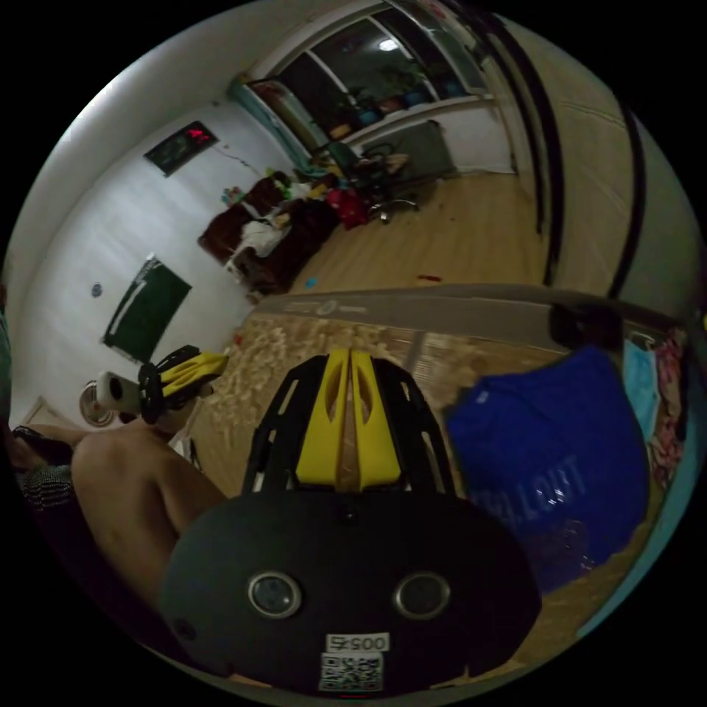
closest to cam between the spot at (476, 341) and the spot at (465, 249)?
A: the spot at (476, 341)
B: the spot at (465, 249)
A
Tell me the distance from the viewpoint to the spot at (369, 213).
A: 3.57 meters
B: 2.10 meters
B
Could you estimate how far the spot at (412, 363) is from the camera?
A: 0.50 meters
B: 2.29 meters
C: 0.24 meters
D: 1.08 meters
A
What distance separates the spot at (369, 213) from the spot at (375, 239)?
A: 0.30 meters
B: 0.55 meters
B
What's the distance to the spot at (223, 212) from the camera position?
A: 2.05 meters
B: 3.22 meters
A
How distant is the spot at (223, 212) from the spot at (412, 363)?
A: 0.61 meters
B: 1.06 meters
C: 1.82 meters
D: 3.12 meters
D
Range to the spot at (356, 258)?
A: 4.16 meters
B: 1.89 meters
B
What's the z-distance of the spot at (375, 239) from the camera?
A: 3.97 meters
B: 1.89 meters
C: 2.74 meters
B
